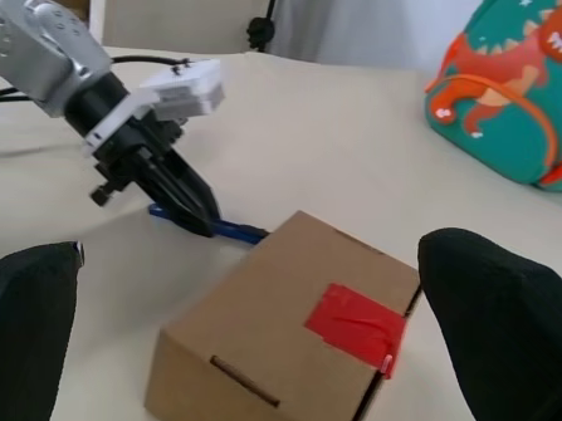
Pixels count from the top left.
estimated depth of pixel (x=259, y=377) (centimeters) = 21.6
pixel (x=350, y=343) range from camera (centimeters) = 24.7
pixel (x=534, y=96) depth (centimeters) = 63.4
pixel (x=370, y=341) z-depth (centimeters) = 25.2
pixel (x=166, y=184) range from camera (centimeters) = 34.6
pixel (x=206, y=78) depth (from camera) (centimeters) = 32.7
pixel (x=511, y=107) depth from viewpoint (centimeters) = 64.5
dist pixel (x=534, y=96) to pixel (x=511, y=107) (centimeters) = 2.8
